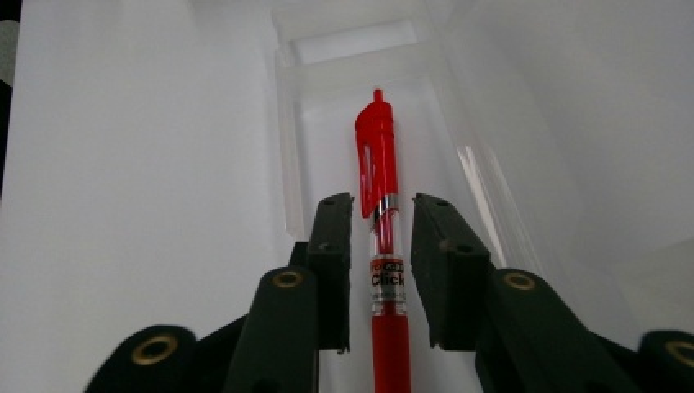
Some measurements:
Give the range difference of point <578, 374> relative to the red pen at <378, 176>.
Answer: -8.8 centimeters
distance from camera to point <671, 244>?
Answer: 12.2 centimeters
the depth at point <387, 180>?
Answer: 13.4 centimeters
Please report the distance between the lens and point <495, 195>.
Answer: 13.7 centimeters
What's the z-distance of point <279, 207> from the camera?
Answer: 14.7 centimeters
